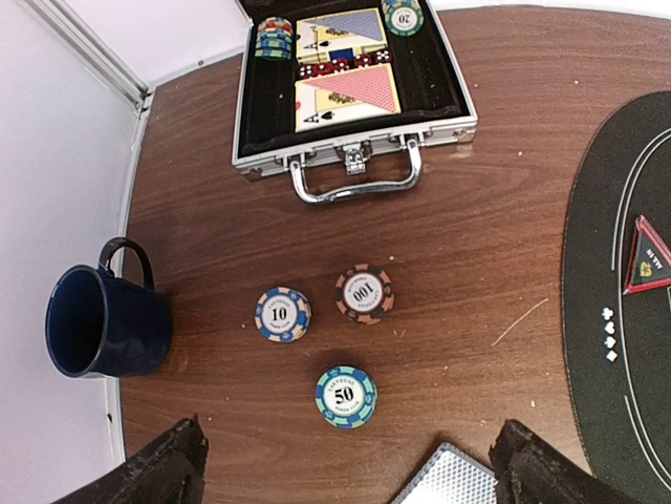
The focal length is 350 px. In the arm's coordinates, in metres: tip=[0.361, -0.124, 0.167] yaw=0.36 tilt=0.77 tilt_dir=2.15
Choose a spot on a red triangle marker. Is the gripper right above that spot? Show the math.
Red triangle marker: at (651, 254)
Spot straight below the gripper: (390, 404)
Gap right in the image: about 0.223 m
Gap up in the image: about 0.097 m
Image right, in the arm's axes = (cos(yaw), sin(yaw)) = (cos(0.36), sin(0.36)) = (0.936, 0.352)
Image up, in the arm's axes = (-sin(yaw), cos(yaw)) = (-0.352, 0.936)
Move = gap right * image right + gap up * image up = 0.223 * (0.936, 0.352) + 0.097 * (-0.352, 0.936) = (0.175, 0.169) m
Target = tip + move = (0.361, -0.124) + (0.175, 0.169) = (0.536, 0.045) m
Length of the move = sqrt(0.175^2 + 0.169^2) = 0.243 m
Lined up (within 0.02 m)? 0.243 >= 0.02, so no
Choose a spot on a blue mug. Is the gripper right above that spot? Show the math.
Blue mug: at (108, 322)
Spot straight below the gripper: (390, 404)
Gap right in the image: about -0.186 m
Gap up in the image: about 0.044 m
Image right, in the arm's axes = (cos(yaw), sin(yaw)) = (cos(0.36), sin(0.36)) = (0.936, 0.352)
Image up, in the arm's axes = (-sin(yaw), cos(yaw)) = (-0.352, 0.936)
Move = gap right * image right + gap up * image up = -0.186 * (0.936, 0.352) + 0.044 * (-0.352, 0.936) = (-0.190, -0.024) m
Target = tip + move = (0.361, -0.124) + (-0.190, -0.024) = (0.171, -0.148) m
Length of the move = sqrt((-0.190)^2 + (-0.024)^2) = 0.192 m
Lined up (within 0.02 m)? 0.192 >= 0.02, so no
